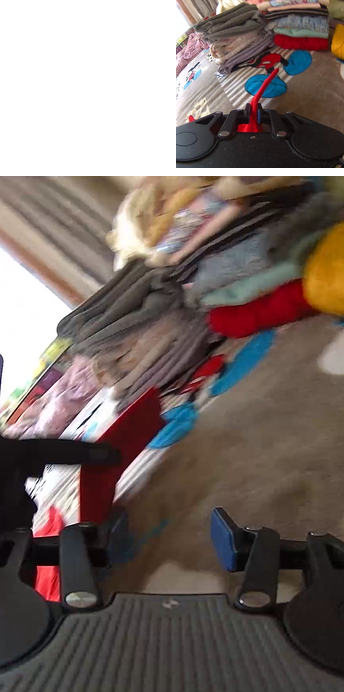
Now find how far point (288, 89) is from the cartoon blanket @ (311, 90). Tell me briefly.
About 5.3 cm, straight-line.
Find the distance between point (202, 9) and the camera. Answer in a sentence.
It's about 98.7 cm away.
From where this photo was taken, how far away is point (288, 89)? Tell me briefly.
Around 21.6 cm.
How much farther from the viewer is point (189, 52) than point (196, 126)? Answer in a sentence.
Depth difference is 94.8 cm.
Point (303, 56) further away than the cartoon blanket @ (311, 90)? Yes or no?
yes
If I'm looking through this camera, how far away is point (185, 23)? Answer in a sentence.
The depth is 102.3 cm.
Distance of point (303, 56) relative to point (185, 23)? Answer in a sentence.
The distance is about 184.4 cm.
